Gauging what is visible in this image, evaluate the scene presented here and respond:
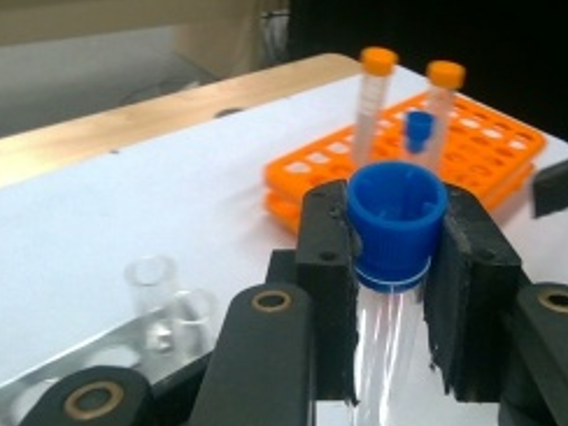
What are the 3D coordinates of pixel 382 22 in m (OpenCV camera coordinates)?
(0.277, -0.530, 1.384)

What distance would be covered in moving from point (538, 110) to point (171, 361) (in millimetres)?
1131

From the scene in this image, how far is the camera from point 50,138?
484 millimetres

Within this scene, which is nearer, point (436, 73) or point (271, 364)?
point (271, 364)

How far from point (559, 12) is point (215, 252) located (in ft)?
3.251

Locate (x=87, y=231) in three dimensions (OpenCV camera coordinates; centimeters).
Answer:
(-13.2, 1.3, 35.7)

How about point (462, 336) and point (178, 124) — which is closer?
point (462, 336)

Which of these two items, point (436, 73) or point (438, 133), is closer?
point (436, 73)

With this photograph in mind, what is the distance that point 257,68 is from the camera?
1983 millimetres

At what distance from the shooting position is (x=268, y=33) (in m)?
1.927

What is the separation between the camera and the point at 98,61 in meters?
2.160

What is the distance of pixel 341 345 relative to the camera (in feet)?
0.279

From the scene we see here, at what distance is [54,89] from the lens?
1.928m

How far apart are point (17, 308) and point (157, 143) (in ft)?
0.642

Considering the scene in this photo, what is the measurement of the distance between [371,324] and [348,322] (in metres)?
0.032

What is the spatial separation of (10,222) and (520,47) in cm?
108.7

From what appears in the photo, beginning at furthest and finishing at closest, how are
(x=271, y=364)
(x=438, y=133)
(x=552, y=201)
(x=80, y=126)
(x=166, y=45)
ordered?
(x=166, y=45)
(x=80, y=126)
(x=438, y=133)
(x=552, y=201)
(x=271, y=364)

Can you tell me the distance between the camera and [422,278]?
101 millimetres

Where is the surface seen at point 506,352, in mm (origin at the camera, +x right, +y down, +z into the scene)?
(36, 23, 78)

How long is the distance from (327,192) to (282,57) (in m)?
1.962

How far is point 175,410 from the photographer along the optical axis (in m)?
0.072

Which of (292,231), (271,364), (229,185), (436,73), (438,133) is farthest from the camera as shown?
(229,185)

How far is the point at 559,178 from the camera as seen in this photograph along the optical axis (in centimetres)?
24.3
